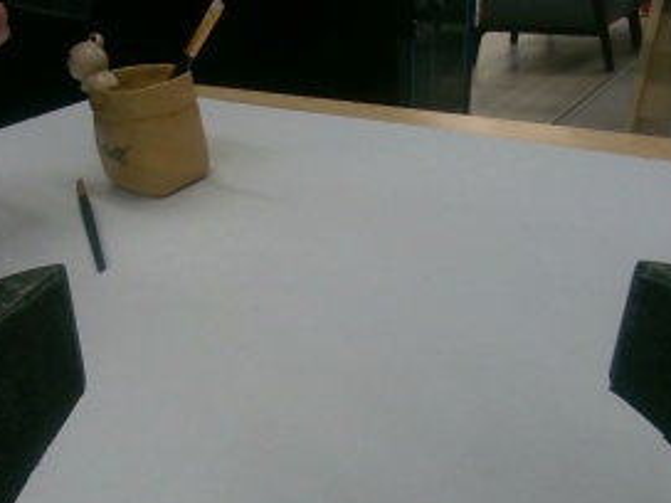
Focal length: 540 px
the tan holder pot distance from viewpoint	36.5cm
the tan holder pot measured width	7.7cm
